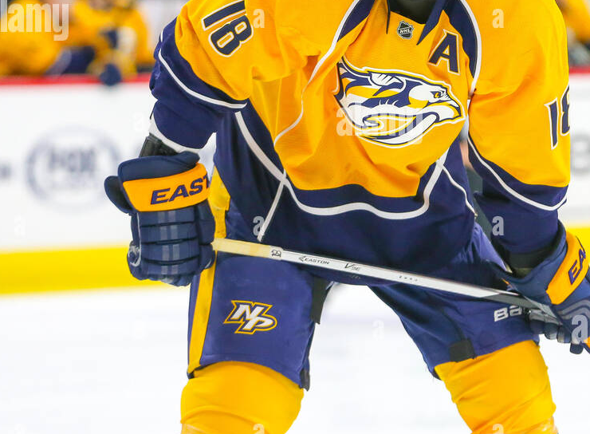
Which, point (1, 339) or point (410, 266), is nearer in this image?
point (410, 266)

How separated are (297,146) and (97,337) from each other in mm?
5012

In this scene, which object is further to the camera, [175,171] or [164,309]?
[164,309]

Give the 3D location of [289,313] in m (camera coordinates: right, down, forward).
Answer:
(-0.01, 0.18, 4.71)

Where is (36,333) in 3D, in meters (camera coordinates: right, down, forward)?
(-1.00, 0.45, 9.87)

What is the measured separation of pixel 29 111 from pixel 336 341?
2551 millimetres

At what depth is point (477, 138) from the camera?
470 cm

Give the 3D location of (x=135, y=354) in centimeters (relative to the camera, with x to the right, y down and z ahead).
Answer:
(-57, 50, 916)

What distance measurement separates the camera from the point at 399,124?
469 cm

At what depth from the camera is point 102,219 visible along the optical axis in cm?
1151

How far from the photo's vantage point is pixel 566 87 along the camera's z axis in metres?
4.68

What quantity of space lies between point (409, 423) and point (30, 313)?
357 cm

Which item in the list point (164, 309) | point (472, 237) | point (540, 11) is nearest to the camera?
point (540, 11)

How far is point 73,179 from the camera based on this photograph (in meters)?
11.4

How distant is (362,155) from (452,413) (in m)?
2.87

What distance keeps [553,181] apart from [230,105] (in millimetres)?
614

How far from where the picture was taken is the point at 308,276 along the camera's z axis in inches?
193

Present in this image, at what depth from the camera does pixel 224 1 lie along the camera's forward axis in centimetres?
453

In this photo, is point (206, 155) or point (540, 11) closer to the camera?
point (540, 11)

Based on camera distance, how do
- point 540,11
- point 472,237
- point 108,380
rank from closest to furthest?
point 540,11 < point 472,237 < point 108,380

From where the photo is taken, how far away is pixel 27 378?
8.53m

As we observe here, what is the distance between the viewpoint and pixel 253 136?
4.98 m

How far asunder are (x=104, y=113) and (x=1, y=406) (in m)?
3.88
